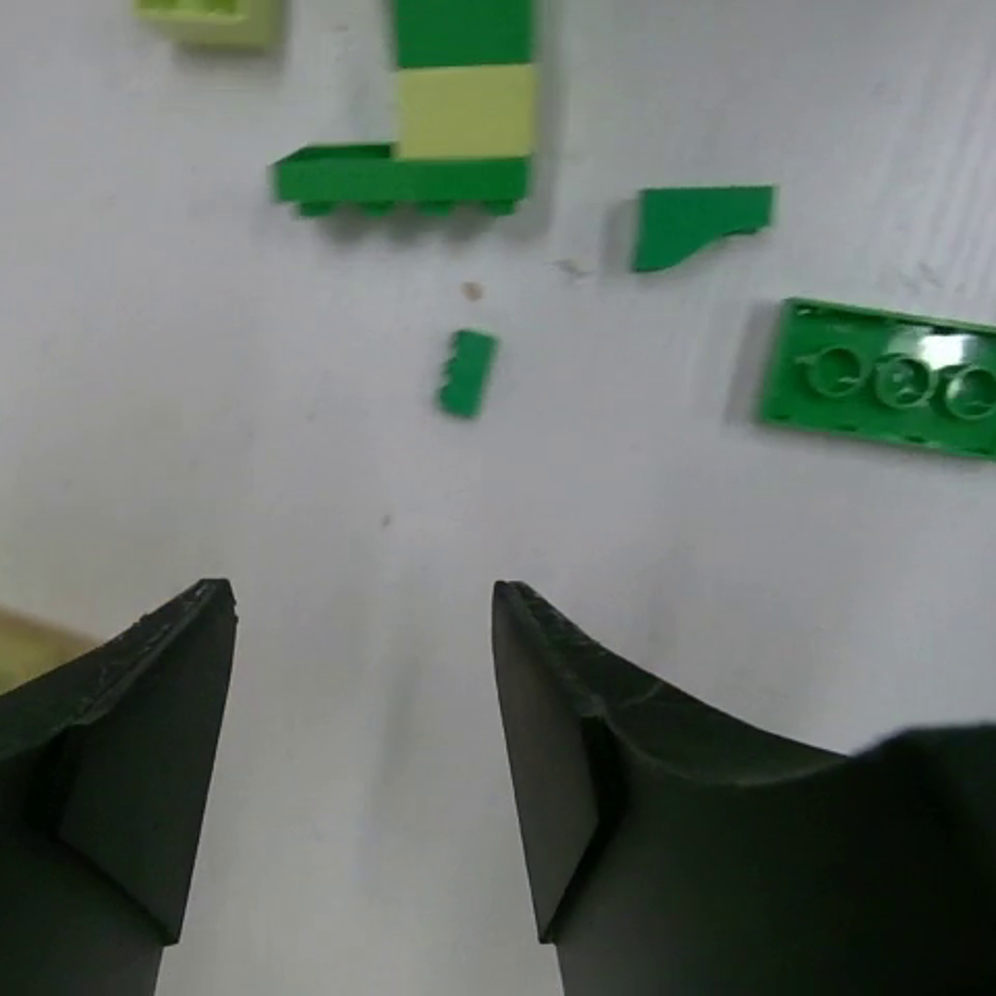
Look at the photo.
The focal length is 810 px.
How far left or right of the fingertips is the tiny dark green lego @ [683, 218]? right 79 mm
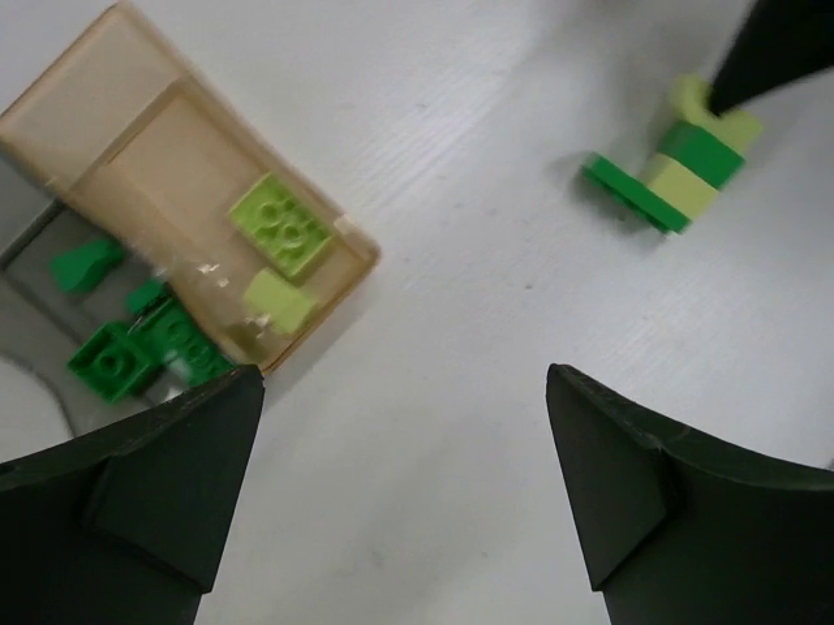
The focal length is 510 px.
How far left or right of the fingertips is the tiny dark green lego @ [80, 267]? left 173 mm
